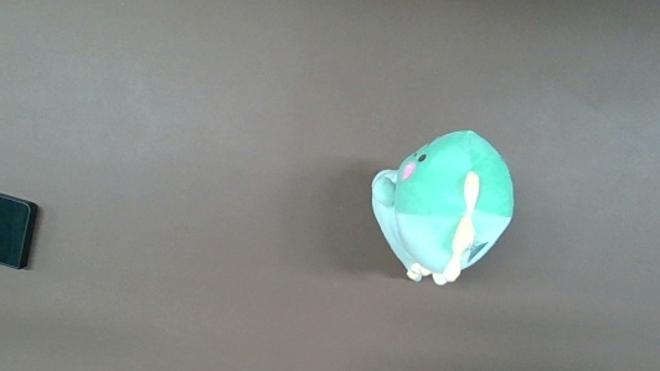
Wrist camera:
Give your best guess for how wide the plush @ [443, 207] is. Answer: 0.108 metres
